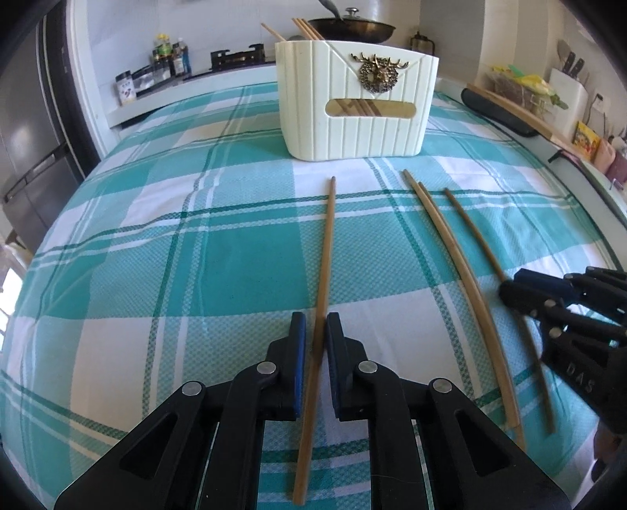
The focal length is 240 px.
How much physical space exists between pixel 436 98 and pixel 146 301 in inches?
28.63

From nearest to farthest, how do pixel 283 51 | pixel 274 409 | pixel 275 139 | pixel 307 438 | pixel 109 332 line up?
1. pixel 274 409
2. pixel 307 438
3. pixel 109 332
4. pixel 283 51
5. pixel 275 139

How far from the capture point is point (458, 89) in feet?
1.46

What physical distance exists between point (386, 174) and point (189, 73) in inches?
43.34

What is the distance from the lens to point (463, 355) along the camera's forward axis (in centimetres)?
10.9

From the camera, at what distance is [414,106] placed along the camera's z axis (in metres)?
0.19

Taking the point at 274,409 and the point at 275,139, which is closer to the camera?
the point at 274,409

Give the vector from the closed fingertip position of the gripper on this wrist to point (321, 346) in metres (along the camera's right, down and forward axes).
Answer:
(0.005, 0.009, -0.013)

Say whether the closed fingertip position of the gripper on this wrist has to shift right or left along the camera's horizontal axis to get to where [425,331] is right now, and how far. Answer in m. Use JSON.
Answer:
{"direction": "right", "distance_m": 0.064}

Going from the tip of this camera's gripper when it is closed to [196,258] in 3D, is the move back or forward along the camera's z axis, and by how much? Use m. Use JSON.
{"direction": "forward", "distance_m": 0.024}

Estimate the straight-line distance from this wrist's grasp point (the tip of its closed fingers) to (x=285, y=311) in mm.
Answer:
15

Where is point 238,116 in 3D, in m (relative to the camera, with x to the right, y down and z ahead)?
(-0.123, -0.239, 0.342)

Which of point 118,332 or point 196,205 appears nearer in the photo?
point 118,332

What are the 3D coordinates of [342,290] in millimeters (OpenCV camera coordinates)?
(18, 18, 139)

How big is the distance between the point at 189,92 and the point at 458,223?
67.8 centimetres

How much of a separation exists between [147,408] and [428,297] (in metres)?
0.17

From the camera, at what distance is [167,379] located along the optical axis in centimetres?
10.3

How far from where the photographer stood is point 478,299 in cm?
12.6

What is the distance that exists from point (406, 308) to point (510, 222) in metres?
0.16

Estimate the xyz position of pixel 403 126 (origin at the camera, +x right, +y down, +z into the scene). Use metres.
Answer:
(0.095, -0.138, 0.212)

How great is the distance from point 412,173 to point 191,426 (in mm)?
255

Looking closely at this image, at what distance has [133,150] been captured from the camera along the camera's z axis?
1.013 feet

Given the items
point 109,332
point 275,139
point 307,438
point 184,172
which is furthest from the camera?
point 275,139

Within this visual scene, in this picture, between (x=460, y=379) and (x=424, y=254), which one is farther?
(x=424, y=254)

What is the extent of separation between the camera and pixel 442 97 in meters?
0.49

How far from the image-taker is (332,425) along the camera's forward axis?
0.305ft

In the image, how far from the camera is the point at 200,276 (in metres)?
0.14
